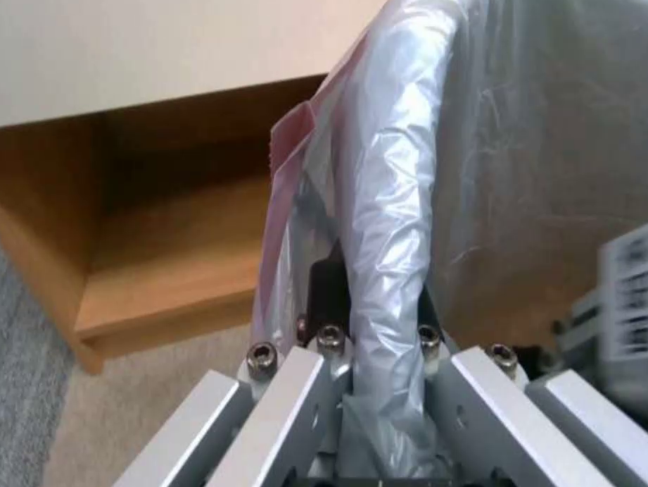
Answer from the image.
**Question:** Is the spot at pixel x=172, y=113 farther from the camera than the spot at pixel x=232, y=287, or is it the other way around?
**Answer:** The spot at pixel x=172, y=113, by depth.

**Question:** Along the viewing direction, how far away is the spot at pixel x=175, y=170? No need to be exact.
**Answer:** 60 centimeters.

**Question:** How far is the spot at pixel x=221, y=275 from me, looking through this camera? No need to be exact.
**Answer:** The camera is 46 centimeters from the spot at pixel x=221, y=275.

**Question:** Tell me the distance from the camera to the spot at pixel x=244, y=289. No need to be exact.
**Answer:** Roughly 45 centimeters.

